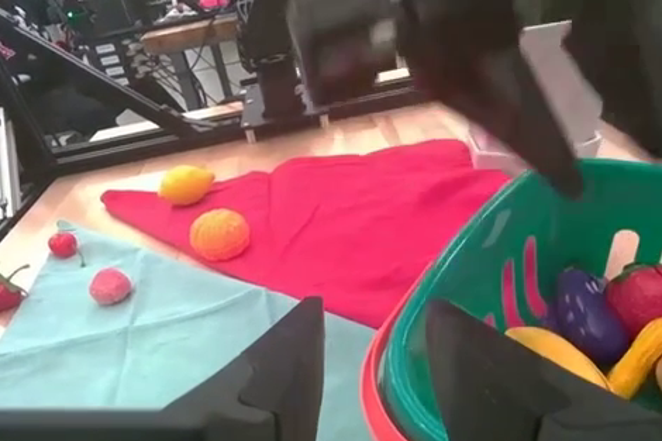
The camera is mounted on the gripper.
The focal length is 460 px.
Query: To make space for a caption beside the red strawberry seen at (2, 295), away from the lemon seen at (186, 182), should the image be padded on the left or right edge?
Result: left
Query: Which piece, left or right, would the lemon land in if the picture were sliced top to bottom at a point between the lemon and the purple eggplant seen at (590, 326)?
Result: left
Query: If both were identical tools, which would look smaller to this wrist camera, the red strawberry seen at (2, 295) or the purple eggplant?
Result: the red strawberry
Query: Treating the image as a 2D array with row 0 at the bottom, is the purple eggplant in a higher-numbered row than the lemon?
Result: no
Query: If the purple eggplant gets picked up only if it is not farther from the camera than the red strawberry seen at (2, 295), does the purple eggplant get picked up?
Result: yes
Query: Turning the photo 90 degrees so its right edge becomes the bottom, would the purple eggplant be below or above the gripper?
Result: below
